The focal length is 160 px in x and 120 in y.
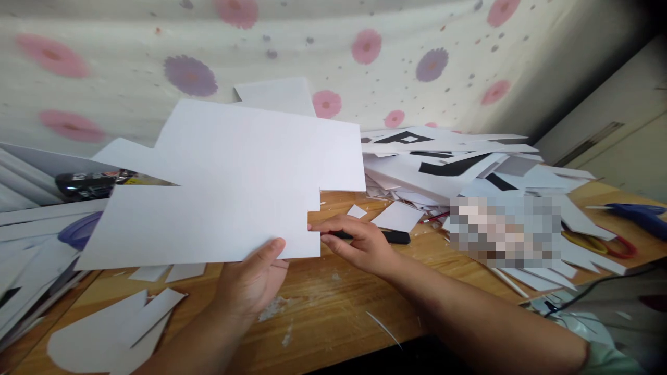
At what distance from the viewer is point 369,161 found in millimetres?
423

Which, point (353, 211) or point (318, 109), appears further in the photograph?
point (318, 109)

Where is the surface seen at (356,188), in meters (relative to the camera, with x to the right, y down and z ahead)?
(0.034, 0.005, 0.238)

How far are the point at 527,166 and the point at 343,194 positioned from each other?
491 millimetres

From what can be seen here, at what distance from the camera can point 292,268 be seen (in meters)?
0.290

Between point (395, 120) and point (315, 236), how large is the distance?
0.590 metres

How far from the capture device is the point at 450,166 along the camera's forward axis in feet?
1.136

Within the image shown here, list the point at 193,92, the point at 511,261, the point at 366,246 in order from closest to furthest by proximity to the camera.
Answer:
the point at 366,246 < the point at 511,261 < the point at 193,92

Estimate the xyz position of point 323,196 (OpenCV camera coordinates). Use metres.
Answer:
(-0.027, 0.041, 0.440)

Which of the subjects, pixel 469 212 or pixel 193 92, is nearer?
pixel 469 212

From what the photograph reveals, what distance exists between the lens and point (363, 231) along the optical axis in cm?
18.8

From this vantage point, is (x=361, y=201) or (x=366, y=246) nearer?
(x=366, y=246)

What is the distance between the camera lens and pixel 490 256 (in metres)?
0.327

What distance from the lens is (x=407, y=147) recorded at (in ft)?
1.405

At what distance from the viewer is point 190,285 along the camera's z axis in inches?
10.68

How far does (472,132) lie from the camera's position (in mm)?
702

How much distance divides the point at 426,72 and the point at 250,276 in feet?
2.369

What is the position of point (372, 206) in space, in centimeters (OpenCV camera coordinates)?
(9.8, 6.9, 40.6)

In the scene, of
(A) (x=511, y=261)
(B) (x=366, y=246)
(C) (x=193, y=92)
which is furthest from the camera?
(C) (x=193, y=92)

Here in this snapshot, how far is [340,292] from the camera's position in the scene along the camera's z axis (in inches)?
9.89

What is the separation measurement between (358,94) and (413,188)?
39.5 cm

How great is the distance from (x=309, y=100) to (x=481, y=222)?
549 mm

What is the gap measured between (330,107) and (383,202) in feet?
1.294
